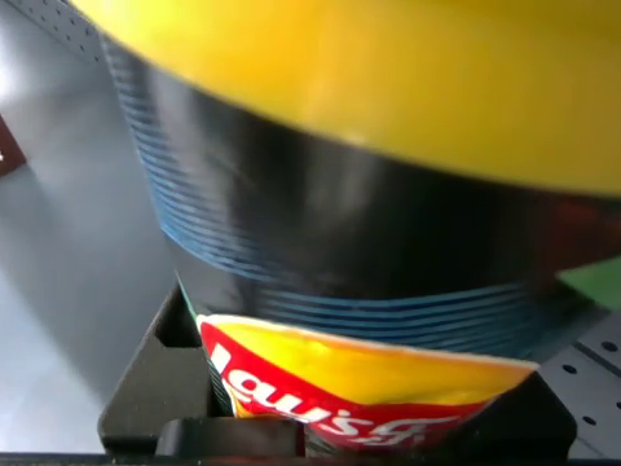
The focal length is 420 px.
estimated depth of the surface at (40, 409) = 0.224 m
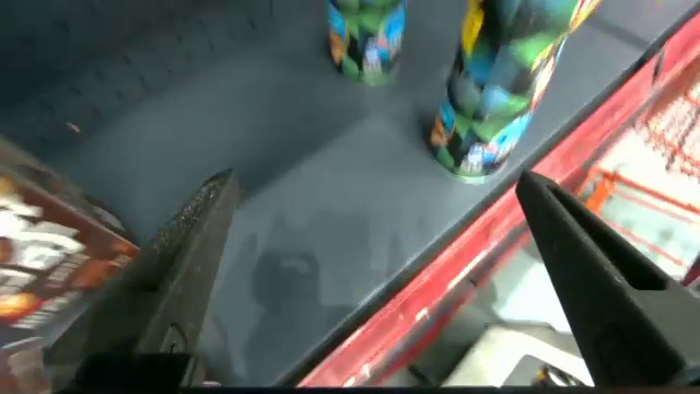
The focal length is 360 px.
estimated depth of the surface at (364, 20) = 0.279 m
